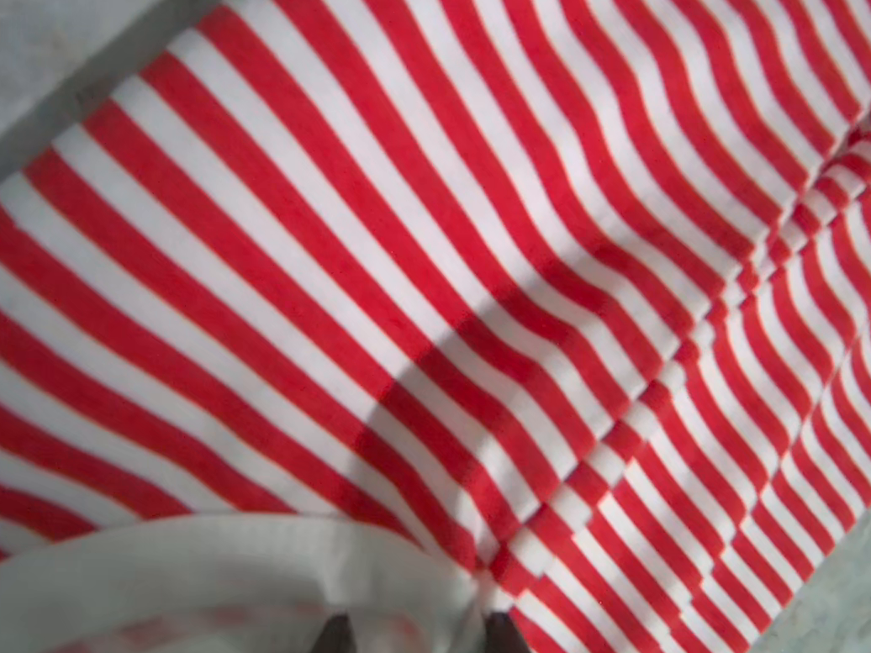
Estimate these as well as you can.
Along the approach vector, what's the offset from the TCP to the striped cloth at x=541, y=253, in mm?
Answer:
32
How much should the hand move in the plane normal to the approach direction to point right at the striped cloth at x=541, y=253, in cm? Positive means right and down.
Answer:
[2.1, -5.1]
